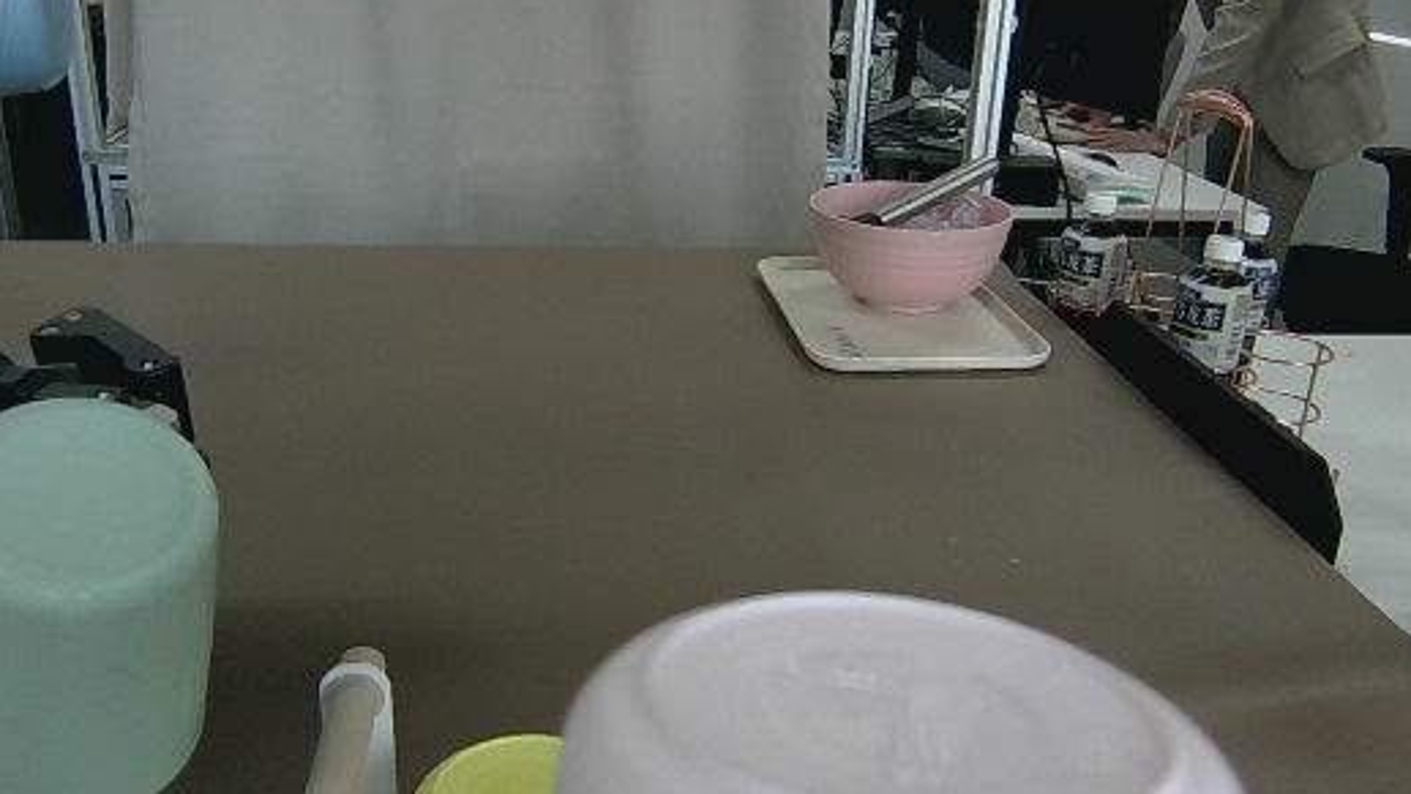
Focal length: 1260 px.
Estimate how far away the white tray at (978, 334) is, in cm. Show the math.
Real size ≈ 25.9 cm
Edges: (778, 306), (1050, 350)
Apparent size = √((1050 − 778)² + (350 − 306)²) = 276 px
Depth = focal length × real size ÷ apparent size = 1260 × 25.9 ÷ 276 = 118.2 cm
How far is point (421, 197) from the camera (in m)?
1.966
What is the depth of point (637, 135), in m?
1.981
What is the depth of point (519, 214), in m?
1.994
